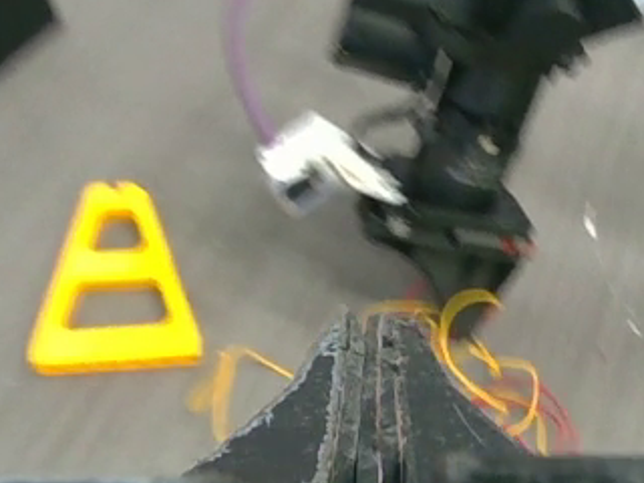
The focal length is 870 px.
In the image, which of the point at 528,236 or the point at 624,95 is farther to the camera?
the point at 624,95

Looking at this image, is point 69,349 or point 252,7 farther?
point 252,7

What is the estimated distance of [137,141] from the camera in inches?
24.87

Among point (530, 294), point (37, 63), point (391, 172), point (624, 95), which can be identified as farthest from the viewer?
point (624, 95)

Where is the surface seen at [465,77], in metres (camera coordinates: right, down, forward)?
(0.077, -0.087, 0.455)

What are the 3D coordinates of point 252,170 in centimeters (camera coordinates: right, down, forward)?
(-4.8, -5.2, 63.1)

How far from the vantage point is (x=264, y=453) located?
85mm

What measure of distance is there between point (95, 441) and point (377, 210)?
21.3 centimetres

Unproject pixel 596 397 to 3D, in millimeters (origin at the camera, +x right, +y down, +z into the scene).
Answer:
(183, 104, 568)

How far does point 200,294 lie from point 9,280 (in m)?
0.12

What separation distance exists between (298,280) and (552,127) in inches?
9.83

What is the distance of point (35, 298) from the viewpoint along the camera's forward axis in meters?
0.56

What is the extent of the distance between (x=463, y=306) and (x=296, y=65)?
0.25 m

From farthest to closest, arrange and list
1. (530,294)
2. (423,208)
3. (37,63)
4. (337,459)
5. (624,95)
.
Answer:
(624,95) > (37,63) > (530,294) > (423,208) > (337,459)

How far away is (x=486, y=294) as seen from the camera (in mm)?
545

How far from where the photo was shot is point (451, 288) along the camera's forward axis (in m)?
0.54

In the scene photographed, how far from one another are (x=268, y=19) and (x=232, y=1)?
34 mm

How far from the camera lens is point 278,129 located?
2.134 feet

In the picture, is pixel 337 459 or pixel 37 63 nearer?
pixel 337 459

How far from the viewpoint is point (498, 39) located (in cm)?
41.8

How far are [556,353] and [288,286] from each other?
0.611 ft

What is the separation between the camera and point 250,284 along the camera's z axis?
584mm

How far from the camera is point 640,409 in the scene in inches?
22.32
